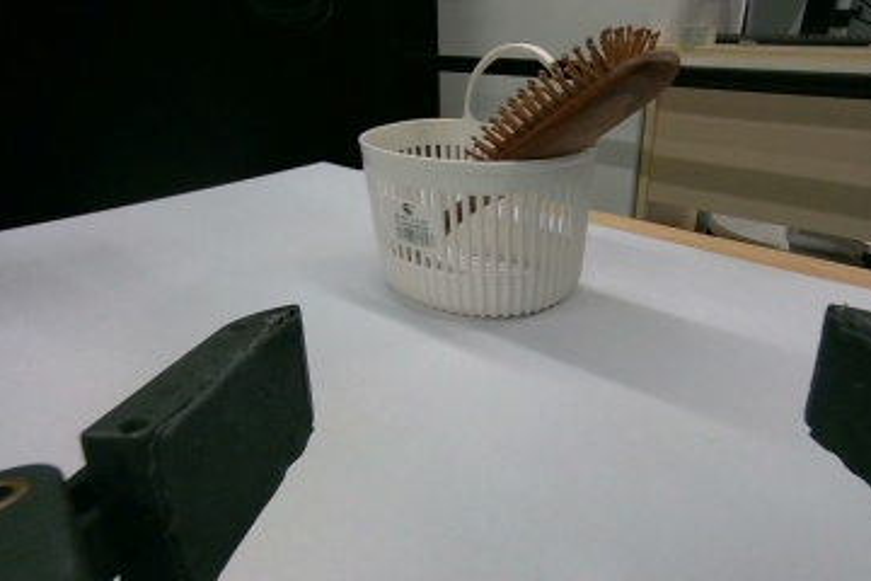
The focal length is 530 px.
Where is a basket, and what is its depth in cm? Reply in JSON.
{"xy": [480, 221], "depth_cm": 29.9}
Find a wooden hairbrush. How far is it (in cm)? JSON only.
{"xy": [591, 90], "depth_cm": 25.0}
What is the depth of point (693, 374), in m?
0.28
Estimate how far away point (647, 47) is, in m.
0.27
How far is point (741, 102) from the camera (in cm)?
131.4
